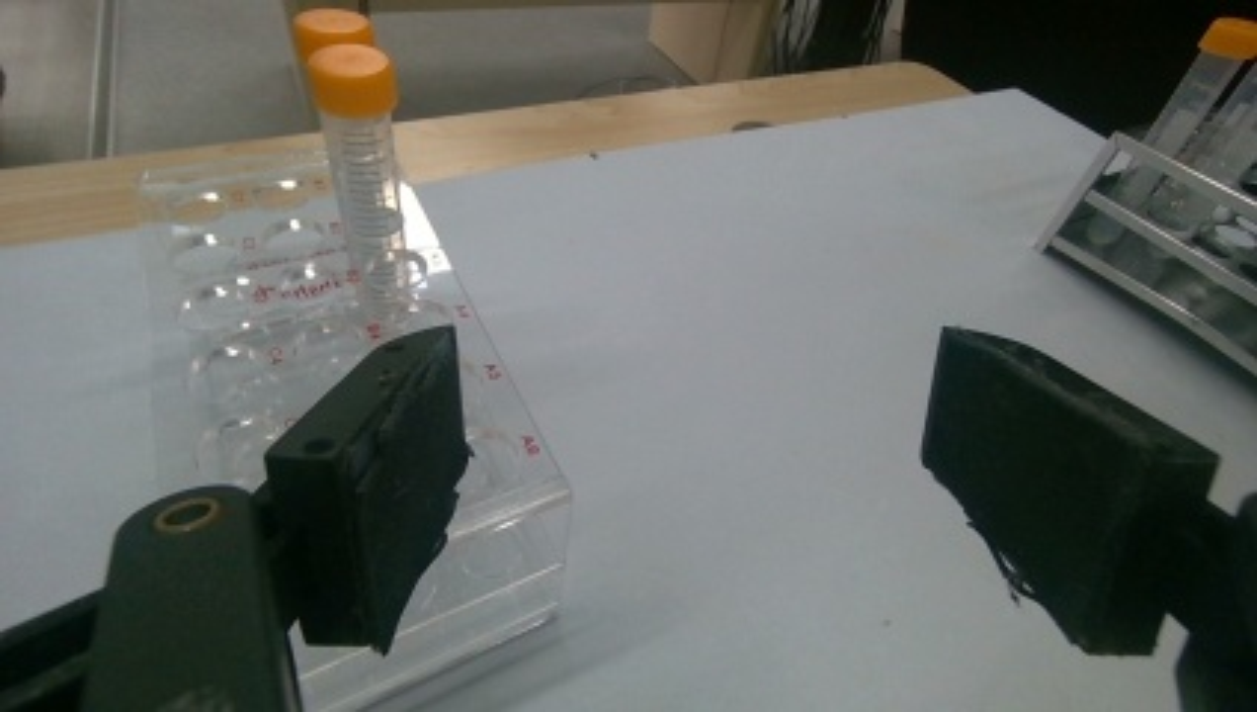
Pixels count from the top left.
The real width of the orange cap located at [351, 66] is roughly 2.1cm.
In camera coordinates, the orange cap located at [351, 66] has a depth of 16.3cm.
